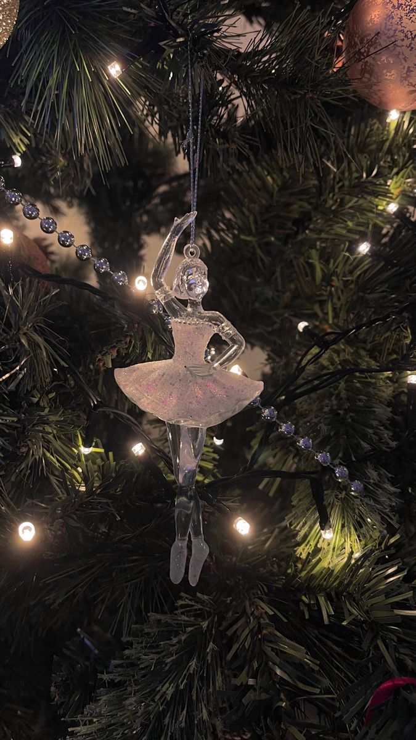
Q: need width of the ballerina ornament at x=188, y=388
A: 51 mm.
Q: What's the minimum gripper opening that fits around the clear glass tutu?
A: 52 mm.
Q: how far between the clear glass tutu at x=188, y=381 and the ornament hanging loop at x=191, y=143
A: 91 mm.
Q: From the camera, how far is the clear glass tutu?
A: 359 mm.
